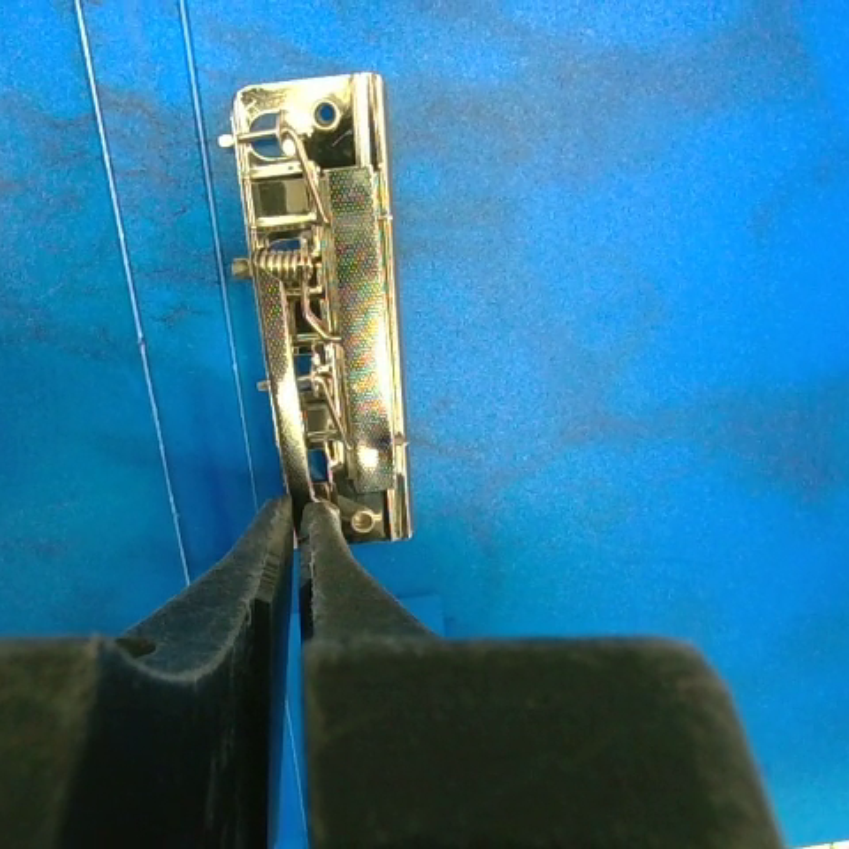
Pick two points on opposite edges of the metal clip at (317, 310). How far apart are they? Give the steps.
Physical span ≈ 2.7 cm
Opposite edges: (259, 314), (394, 305)
Span in the image = √((394 - 259)² + (314 - 305)²) = 135 px
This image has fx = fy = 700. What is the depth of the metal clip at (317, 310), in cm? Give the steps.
Distance = focal length · physical span / span in the image = 700 · 2.7 / 135 = 14.0 cm
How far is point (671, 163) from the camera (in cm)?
14.7
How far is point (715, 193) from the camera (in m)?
0.150
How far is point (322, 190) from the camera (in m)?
0.130
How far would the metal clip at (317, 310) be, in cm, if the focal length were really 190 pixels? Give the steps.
Distance = focal length · physical span / span in the image = 190 · 2.7 / 135 = 3.8 cm
